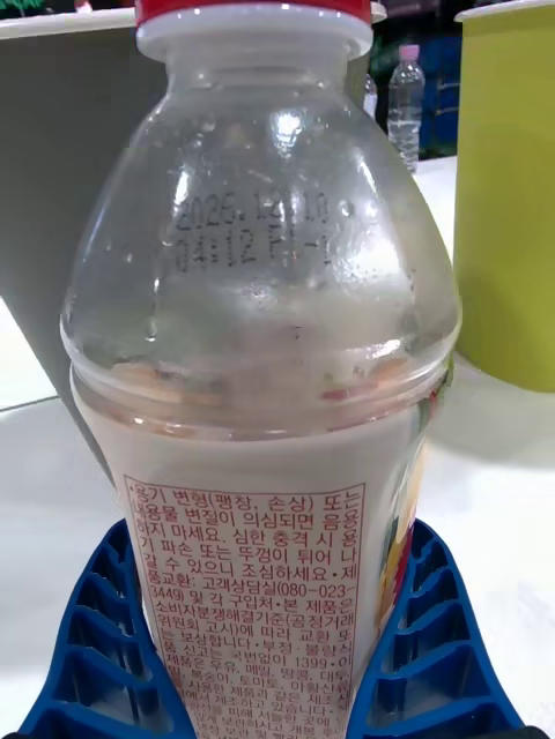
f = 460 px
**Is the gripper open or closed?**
The gripper's fingers are apart, with a bottle between them.

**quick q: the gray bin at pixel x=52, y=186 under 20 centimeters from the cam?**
yes

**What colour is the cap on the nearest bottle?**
The cap is red.

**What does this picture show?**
A clear plastic bottle with a printed Korean label stands between two ribbed gripper fingers on a white surface, with large containers behind it.

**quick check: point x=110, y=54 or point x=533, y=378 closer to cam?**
point x=110, y=54

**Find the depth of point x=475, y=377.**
34.5 centimeters

